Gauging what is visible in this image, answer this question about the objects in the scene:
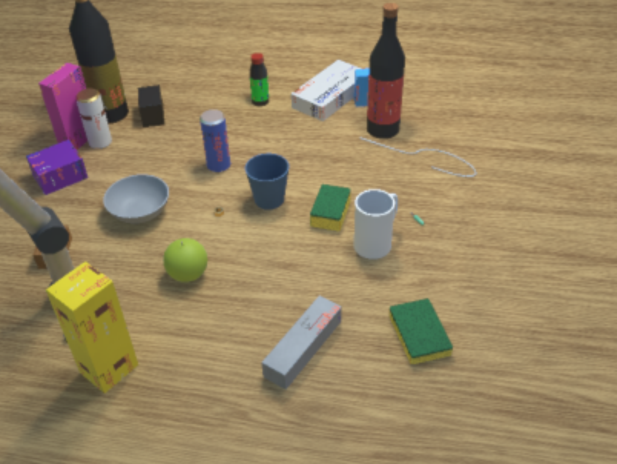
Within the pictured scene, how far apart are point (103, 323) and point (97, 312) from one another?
30 mm

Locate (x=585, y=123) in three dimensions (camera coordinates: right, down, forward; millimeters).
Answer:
(627, -245, 1709)

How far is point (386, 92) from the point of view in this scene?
160.1 cm

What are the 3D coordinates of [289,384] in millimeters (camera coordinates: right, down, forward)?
(-32, 252, 1208)

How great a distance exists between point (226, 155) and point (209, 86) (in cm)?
34.4

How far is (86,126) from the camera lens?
1641 millimetres

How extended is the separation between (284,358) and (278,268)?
24.7 centimetres

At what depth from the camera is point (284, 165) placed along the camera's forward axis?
150.7 cm

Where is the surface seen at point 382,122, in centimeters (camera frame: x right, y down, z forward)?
(16.5, -24.4, 165.4)

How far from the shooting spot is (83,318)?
108.2 cm

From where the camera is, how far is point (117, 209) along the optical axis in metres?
1.52

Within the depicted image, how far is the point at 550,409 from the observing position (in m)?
1.17

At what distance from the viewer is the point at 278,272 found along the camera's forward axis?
139.5cm

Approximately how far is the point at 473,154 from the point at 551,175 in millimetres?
170

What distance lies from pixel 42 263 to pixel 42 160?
277mm

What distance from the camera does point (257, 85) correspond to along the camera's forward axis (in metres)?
1.75

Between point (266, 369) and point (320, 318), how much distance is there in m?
0.13

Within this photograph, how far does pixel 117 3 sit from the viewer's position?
7.206 ft
